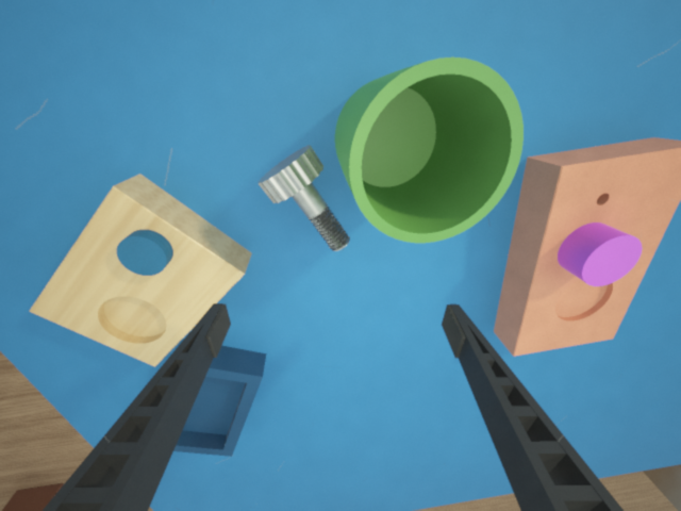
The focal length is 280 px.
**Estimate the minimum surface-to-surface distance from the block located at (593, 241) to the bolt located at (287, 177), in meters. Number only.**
0.100

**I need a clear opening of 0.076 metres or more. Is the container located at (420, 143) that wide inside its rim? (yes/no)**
no

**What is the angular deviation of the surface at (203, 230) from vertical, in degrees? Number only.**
0

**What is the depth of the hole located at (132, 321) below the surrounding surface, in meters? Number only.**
0.005

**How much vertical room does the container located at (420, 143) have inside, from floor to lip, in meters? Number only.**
0.055

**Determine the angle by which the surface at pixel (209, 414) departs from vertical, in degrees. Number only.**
90

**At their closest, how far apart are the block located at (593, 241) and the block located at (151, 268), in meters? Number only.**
0.155

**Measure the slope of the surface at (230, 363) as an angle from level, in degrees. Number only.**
90

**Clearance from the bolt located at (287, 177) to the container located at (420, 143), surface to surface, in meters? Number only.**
0.007

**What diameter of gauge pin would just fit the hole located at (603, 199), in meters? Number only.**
0.006

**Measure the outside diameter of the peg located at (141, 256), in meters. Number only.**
0.020

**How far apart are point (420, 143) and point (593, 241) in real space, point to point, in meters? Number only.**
0.096

